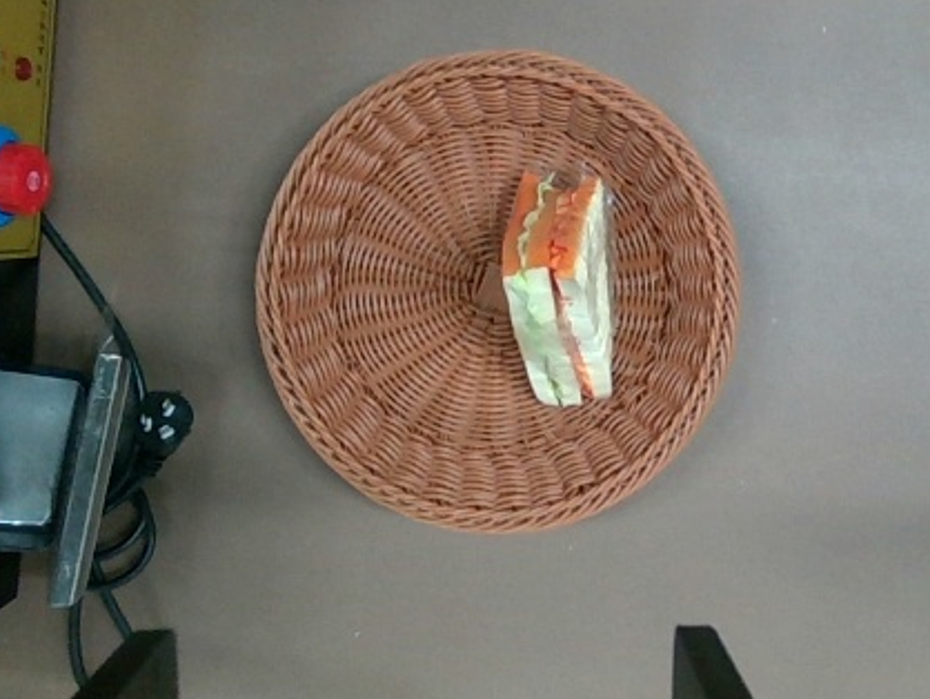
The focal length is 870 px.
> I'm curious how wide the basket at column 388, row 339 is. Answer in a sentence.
The span of the basket at column 388, row 339 from edge to edge is 0.290 m.
